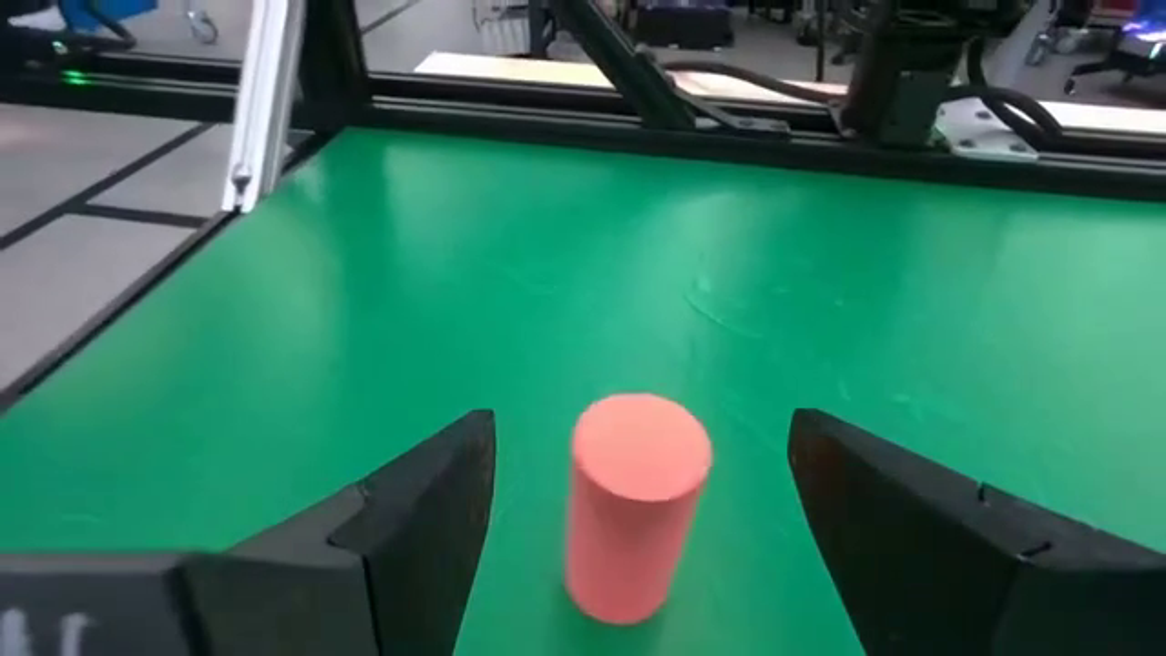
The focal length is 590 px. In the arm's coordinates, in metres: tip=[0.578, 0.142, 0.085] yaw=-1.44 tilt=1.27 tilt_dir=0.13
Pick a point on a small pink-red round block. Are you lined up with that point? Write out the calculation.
Small pink-red round block: pixel (634, 502)
Spot straight below the gripper: (642, 475)
Gap right in the picture ≈ -0.002 m
Gap up in the picture ≈ -0.005 m
Picture right, in the arm's axes = (cos(yaw), sin(yaw)) = (cos(-1.44), sin(-1.44)) = (0.130, -0.991)
Picture up, in the arm's axes = (-sin(yaw), cos(yaw)) = (0.991, 0.130)
Move = gap right × picture right + gap up × picture up = -0.002 × (0.130, -0.991) + (-0.005) × (0.991, 0.130) = (-0.005, 0.001) m
Target = tip + move = (0.578, 0.142) + (-0.005, 0.001) = (0.573, 0.143) m
Length of the move = √((-0.005)² + 0.001²) = 0.005 m
Lined up (within 0.02 m)? 0.005 < 0.02, so yes
